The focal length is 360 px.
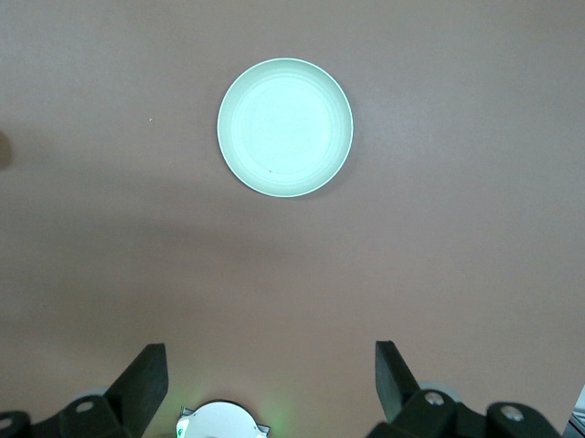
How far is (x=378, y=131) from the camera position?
1.985 feet

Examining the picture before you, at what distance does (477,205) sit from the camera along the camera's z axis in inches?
24.59

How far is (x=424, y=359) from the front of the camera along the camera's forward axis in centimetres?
68.2

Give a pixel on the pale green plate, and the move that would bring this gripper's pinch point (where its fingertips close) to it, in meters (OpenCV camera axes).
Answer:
(285, 128), offset (-0.005, -0.217, 0.440)

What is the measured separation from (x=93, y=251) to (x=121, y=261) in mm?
54

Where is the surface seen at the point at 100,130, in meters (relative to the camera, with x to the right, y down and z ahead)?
(-0.340, -0.158, 0.614)

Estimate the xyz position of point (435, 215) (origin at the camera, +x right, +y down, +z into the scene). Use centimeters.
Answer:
(25.1, -0.8, 63.0)

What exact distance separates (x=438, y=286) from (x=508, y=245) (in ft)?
0.476

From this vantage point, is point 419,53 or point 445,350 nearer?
point 419,53

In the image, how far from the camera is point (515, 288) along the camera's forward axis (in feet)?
2.139

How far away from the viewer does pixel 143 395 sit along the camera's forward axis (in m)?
0.126

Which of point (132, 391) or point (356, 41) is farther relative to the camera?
point (356, 41)

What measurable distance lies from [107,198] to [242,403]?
1.569ft

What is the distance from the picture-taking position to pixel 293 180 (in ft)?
2.023

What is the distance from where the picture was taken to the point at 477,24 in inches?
22.39

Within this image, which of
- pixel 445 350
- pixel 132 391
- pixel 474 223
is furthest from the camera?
pixel 445 350

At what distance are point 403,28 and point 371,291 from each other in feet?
1.496

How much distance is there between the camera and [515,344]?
673 millimetres
